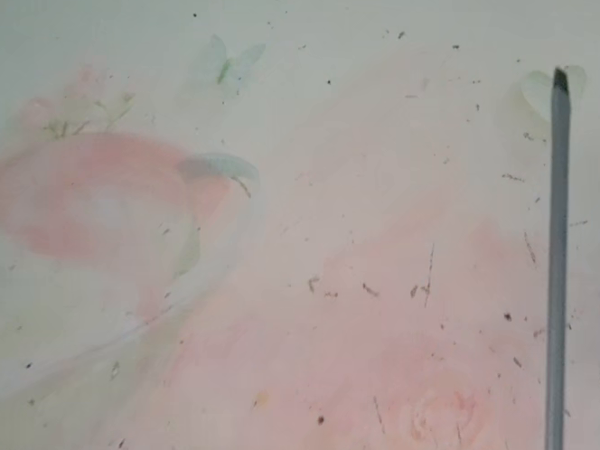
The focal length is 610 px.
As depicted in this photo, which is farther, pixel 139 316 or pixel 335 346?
pixel 139 316

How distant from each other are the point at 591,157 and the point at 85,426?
0.279m

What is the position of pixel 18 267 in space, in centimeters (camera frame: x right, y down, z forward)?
(-14.4, 2.5, 42.2)

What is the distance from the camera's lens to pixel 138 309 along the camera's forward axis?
0.369 m

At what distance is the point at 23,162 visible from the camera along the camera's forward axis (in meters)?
0.458

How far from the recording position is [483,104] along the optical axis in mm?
315

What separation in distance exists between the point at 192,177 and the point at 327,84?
0.295ft

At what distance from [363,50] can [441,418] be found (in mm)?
205

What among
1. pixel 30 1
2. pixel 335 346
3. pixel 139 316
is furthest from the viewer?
pixel 30 1

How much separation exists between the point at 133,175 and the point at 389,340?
19.1 centimetres

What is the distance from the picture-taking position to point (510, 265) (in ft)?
0.894

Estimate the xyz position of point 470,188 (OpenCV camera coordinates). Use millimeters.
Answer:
(83, -18, 299)

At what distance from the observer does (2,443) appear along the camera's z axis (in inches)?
14.76

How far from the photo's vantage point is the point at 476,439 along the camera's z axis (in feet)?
0.819

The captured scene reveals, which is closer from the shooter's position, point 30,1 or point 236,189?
point 236,189

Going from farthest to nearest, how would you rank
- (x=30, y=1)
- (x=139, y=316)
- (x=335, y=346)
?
(x=30, y=1) → (x=139, y=316) → (x=335, y=346)

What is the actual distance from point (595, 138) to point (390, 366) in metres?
0.142

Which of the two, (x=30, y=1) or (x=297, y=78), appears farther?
(x=30, y=1)

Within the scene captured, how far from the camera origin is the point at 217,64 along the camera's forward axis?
1.369 feet

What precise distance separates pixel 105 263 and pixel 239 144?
0.093 m

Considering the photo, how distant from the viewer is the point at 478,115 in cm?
31.4

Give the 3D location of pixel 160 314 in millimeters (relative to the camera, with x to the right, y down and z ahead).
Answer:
(-65, 45, 361)

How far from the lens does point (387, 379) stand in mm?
282
